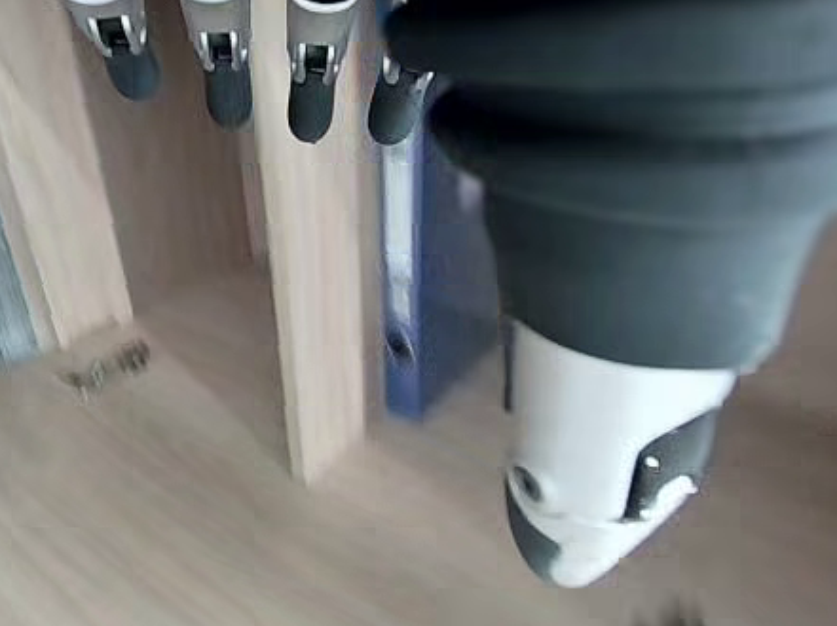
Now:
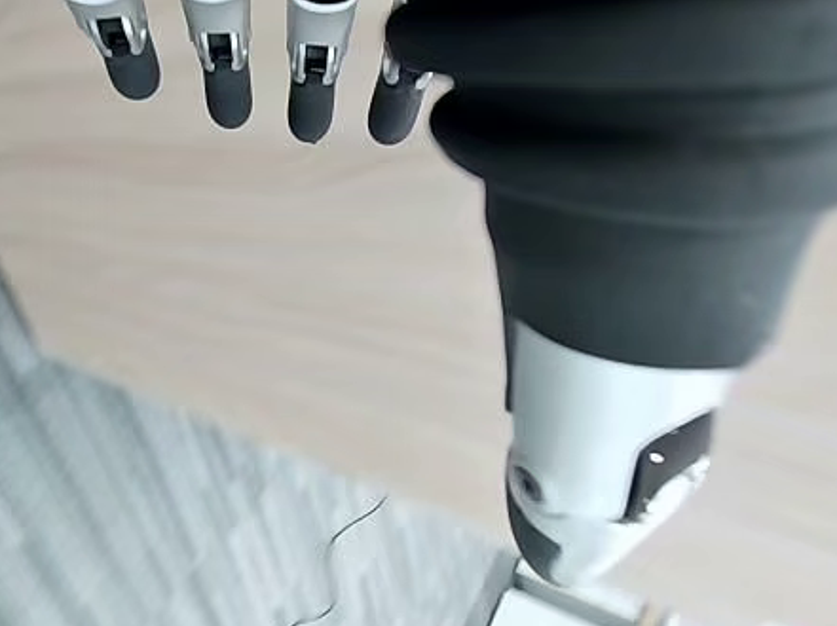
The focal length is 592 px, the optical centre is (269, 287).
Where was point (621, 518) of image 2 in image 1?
on the gripper
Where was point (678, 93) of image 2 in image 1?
on the gripper
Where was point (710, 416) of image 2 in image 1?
on the gripper
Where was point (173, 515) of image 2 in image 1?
hidden
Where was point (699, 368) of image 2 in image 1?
on the gripper
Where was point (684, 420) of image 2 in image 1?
on the gripper
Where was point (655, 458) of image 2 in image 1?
on the gripper
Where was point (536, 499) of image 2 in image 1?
on the gripper
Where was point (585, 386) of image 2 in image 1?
on the gripper
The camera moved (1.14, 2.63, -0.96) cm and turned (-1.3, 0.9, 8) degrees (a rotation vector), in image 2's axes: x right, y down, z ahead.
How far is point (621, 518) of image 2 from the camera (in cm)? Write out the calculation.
Same point in image 1: it moves with the camera, so can't triangulate
Estimated depth ≈ 7.6 cm
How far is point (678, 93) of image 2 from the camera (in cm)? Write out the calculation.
Same point in image 1: it moves with the camera, so can't triangulate
Estimated depth ≈ 4.8 cm
